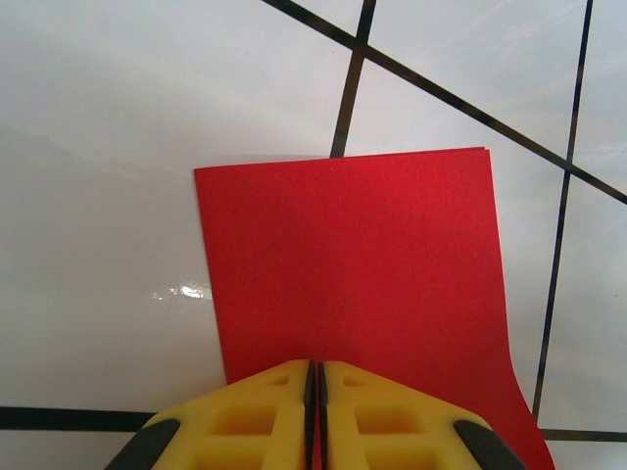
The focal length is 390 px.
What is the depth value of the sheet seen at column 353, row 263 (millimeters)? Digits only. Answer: 102
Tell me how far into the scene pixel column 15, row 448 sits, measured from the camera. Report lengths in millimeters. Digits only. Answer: 69
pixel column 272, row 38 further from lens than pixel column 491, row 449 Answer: Yes.
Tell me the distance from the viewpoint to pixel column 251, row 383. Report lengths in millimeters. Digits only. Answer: 78
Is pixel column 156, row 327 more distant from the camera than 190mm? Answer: No.
